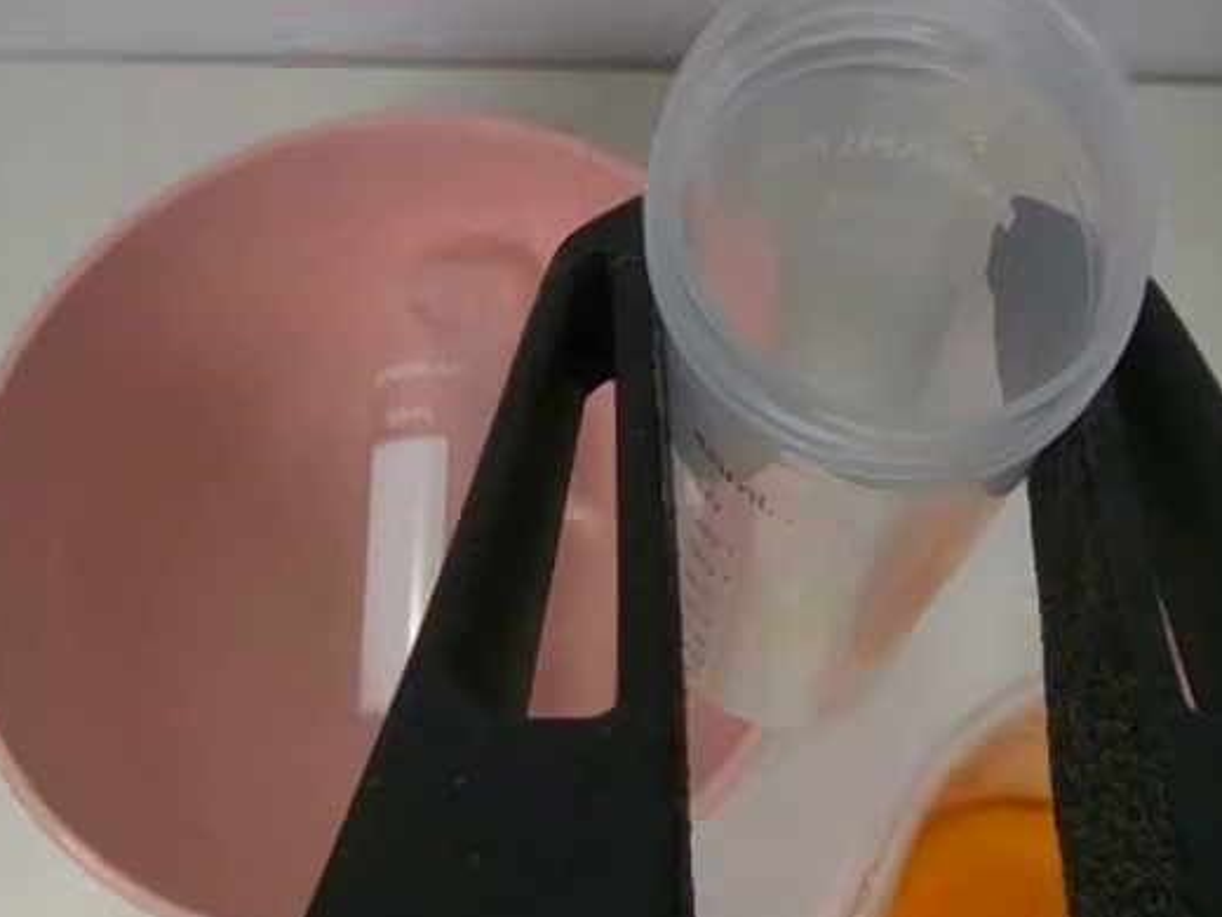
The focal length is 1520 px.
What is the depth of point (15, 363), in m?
0.268
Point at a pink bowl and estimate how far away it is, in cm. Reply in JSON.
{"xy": [165, 457], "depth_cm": 30.5}
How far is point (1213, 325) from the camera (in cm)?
35.9
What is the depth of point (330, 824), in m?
0.284
